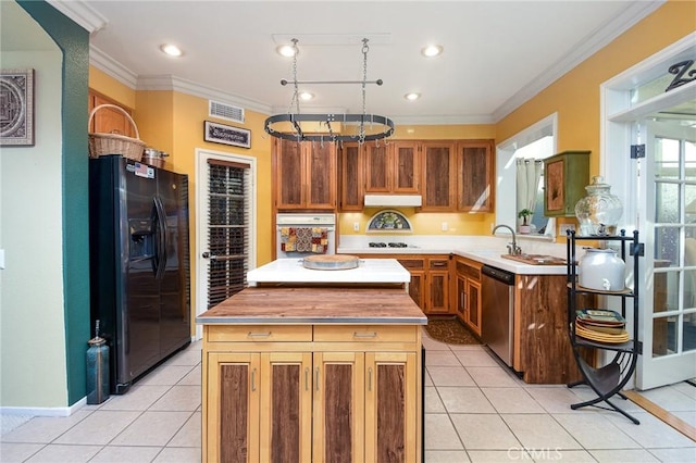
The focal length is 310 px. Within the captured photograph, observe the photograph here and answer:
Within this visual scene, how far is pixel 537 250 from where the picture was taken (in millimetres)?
3246

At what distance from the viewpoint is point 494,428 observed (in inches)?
76.2

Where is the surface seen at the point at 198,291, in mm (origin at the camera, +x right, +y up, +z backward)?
(-1594, -643, -3322)

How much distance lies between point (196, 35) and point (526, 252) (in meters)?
3.77

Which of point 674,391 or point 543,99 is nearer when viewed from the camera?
point 674,391

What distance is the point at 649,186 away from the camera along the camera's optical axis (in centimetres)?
225

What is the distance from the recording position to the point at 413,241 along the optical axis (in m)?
4.47

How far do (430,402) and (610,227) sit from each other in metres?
1.82

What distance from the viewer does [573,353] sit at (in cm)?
229

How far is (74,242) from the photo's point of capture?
2104 mm

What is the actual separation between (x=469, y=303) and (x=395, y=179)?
182 cm

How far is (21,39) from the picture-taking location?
1952 mm

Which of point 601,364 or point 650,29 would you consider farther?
point 601,364

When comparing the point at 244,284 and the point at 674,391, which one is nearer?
the point at 674,391

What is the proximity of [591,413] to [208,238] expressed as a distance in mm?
3598

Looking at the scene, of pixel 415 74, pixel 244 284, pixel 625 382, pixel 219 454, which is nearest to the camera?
pixel 219 454

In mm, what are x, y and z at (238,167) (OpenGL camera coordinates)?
(-1270, 740, -3623)

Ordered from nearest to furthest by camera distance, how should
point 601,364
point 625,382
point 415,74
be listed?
point 625,382, point 601,364, point 415,74

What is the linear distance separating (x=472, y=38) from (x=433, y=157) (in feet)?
6.10

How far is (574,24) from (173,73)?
3469mm

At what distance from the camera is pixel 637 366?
2322 mm

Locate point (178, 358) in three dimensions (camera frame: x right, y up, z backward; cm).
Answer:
(-159, -119, -294)

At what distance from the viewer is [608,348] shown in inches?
80.0
